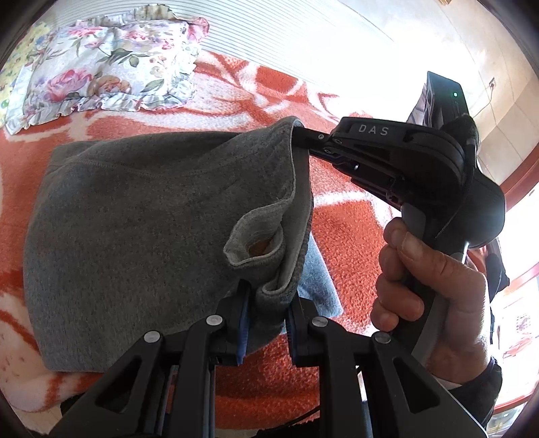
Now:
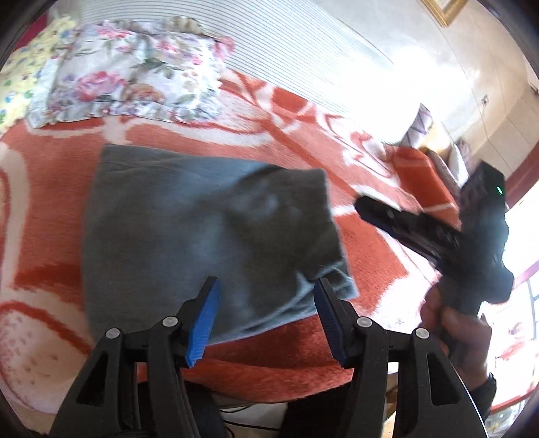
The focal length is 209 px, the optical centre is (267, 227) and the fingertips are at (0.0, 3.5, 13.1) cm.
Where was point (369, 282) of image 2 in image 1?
[364, 287]
